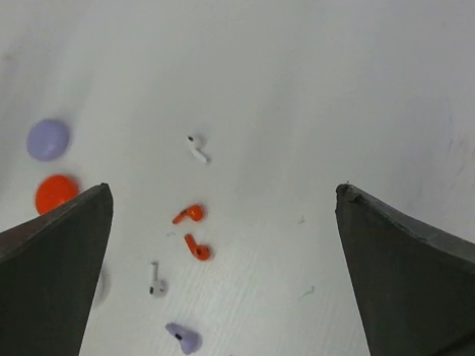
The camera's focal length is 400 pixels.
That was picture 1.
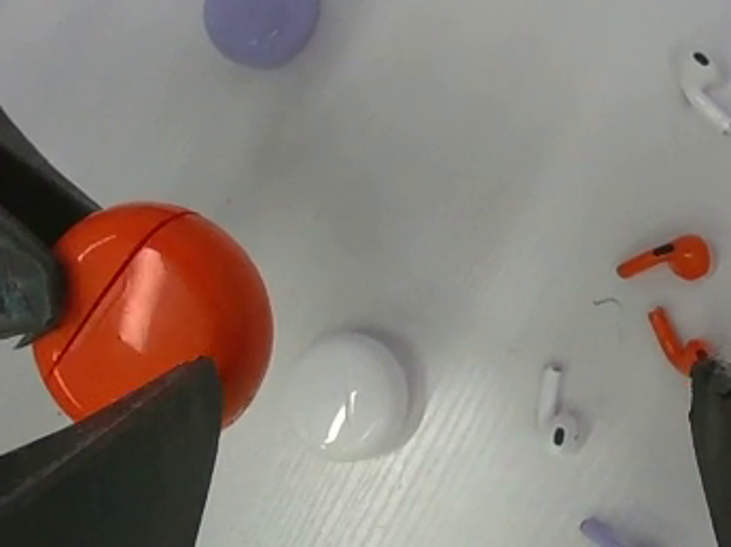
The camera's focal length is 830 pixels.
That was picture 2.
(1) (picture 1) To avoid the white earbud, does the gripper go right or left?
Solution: Right.
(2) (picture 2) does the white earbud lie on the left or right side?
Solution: Right.
